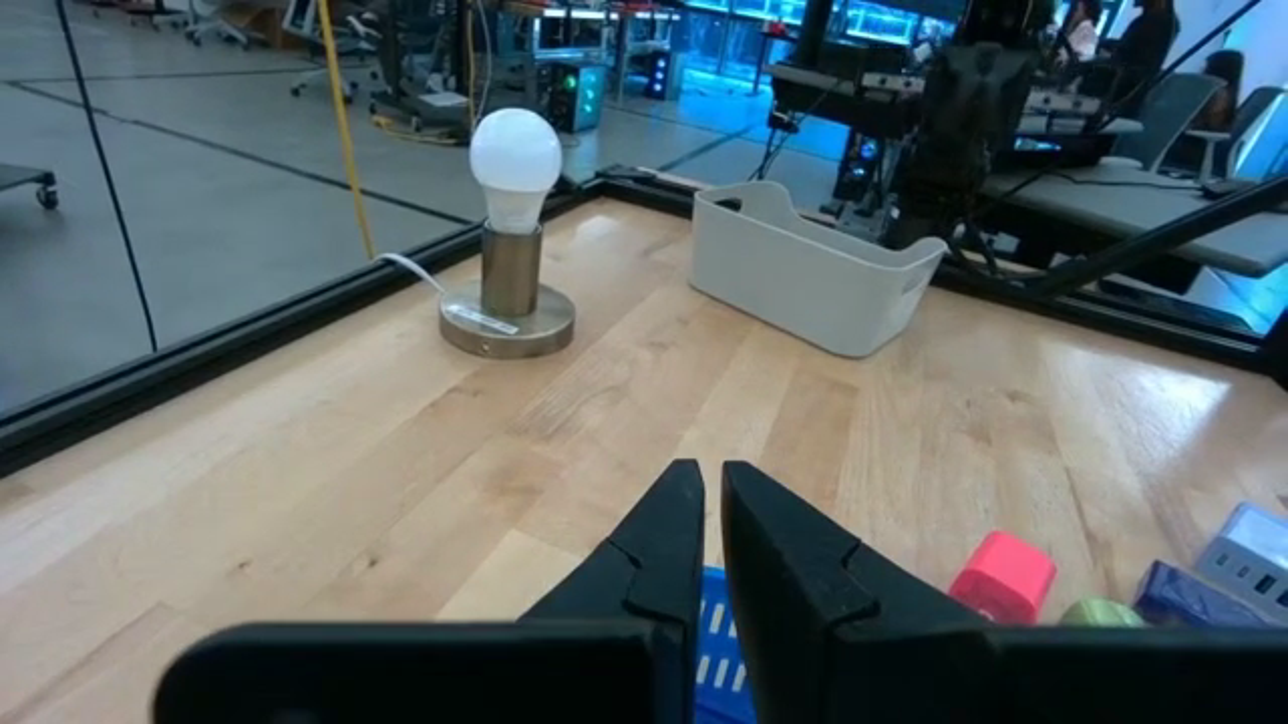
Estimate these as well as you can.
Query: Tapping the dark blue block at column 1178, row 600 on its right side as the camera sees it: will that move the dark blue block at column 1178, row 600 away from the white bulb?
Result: no
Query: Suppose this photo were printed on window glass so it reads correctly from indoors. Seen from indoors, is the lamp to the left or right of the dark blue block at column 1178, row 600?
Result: left
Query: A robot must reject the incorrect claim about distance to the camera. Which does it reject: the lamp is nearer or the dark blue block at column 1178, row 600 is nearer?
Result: the lamp is nearer
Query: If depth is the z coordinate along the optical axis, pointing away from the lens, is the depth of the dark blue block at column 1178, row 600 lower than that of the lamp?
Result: yes
